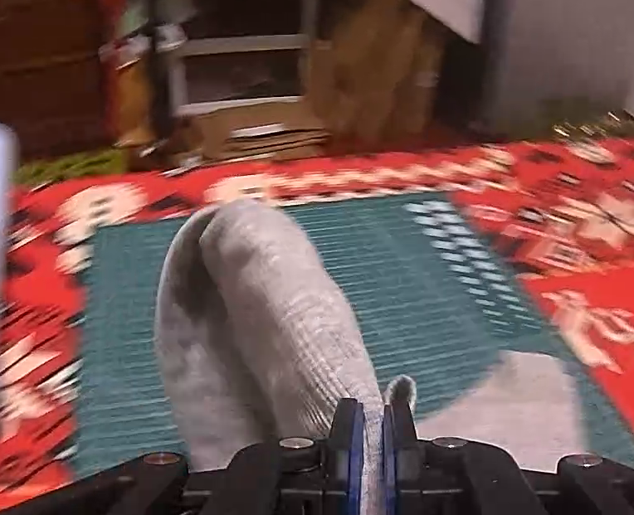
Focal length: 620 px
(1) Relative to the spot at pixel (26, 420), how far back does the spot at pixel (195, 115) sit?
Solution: Seen from the camera, the spot at pixel (195, 115) lies further off than the spot at pixel (26, 420) by about 61 inches.
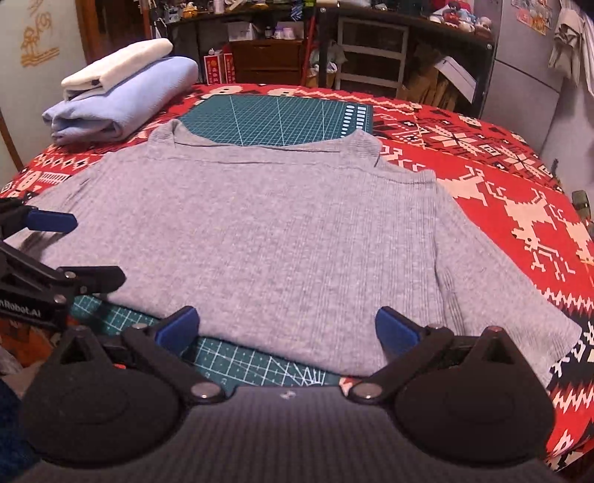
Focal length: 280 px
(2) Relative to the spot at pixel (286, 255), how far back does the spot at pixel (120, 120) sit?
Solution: Seen from the camera, the spot at pixel (120, 120) lies further off than the spot at pixel (286, 255) by about 5 inches.
